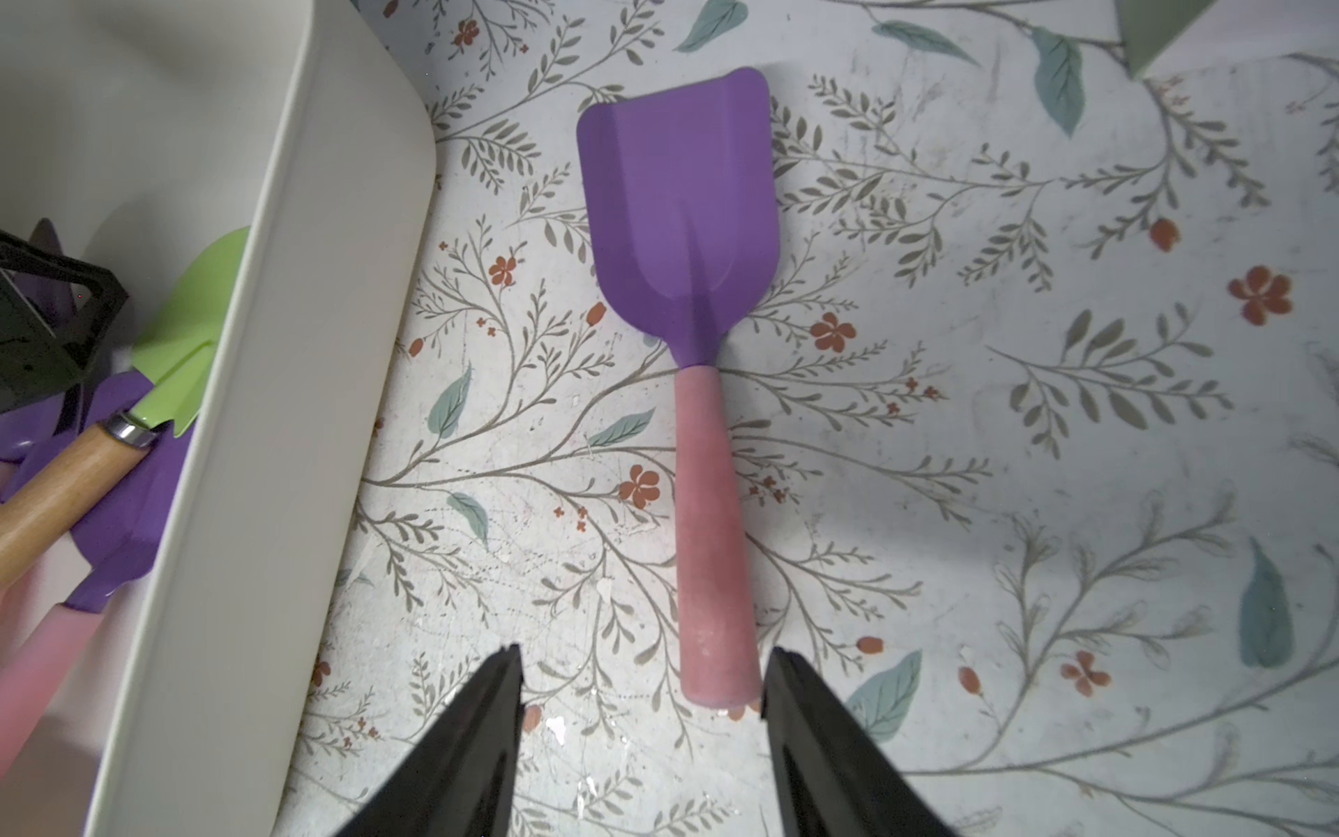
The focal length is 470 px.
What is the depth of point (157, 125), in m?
0.251
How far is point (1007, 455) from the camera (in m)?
0.159
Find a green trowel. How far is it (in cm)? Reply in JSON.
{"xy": [178, 341], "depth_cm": 22.0}
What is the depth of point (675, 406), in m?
0.172
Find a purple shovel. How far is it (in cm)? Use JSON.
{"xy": [676, 149], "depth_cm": 17.7}
